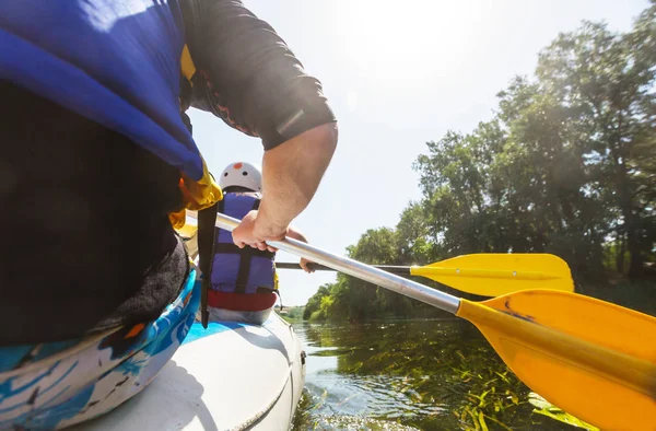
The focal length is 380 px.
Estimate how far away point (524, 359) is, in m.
1.134
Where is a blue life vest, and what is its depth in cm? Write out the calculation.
Pixel: (237, 258)
Opposite edges: (233, 193), (244, 292)
Size in the image = √((244 − 233)² + (292 − 193)²) = 100 px
Actual size ≈ 46.5 cm
Distance from the camera = focal length × actual size ÷ size in the image = 380 × 46.5 ÷ 100 = 176.7 cm
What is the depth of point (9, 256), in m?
0.568
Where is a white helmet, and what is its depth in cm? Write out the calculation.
Pixel: (242, 176)
Opposite edges: (221, 175), (261, 178)
Size in the image = √((261 − 221)² + (178 − 175)²) = 40 px
Actual size ≈ 23.4 cm
Distance from the camera = focal length × actual size ÷ size in the image = 380 × 23.4 ÷ 40 = 222.3 cm
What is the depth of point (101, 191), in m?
0.603
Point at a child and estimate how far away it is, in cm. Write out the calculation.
Pixel: (233, 263)
Opposite edges: (234, 163), (241, 321)
Size in the image = √((241 − 234)² + (321 − 163)²) = 158 px
Actual size ≈ 73.3 cm
Distance from the camera = focal length × actual size ÷ size in the image = 380 × 73.3 ÷ 158 = 176.3 cm
